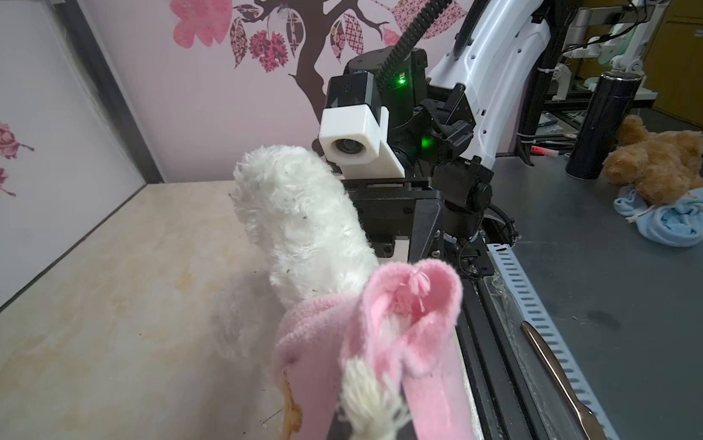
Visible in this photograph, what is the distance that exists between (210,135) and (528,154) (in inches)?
32.80

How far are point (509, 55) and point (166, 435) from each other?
1.947ft

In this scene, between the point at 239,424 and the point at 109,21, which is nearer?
the point at 239,424

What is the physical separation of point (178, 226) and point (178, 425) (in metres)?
0.393

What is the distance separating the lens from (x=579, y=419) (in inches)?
11.31

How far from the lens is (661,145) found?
52.5 centimetres

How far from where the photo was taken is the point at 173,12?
624mm

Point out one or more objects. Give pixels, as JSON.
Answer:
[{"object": "white cord tassel", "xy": [370, 410]}]

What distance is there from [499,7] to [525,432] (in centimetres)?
43.8

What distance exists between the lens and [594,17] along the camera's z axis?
568 millimetres

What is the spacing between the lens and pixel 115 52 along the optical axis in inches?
26.66

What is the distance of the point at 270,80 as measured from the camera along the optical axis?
0.689m

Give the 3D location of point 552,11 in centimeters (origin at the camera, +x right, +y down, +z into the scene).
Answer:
(26.6, -25.8, 35.5)

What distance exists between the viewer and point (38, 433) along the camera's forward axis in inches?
13.52

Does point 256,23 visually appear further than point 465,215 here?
Yes

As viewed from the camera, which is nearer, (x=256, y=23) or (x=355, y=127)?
(x=355, y=127)

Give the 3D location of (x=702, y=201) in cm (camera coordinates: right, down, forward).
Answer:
(60.0, -2.8, 45.1)

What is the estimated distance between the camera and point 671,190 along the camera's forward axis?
1.510ft
